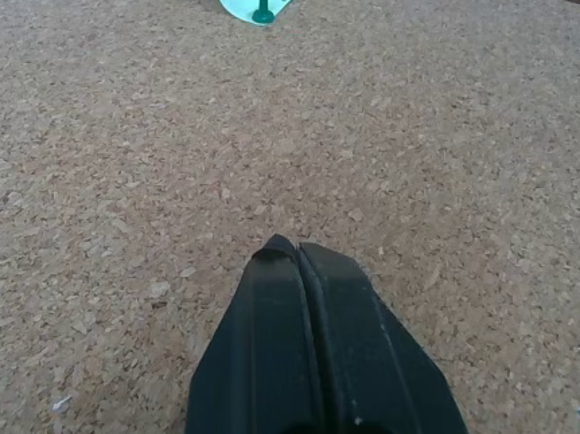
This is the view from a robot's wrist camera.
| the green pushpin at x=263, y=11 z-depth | 18 centimetres |
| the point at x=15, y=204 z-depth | 12 centimetres |
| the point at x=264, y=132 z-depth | 14 centimetres |
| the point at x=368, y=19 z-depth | 19 centimetres |
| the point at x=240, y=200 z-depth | 12 centimetres |
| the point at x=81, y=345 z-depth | 10 centimetres |
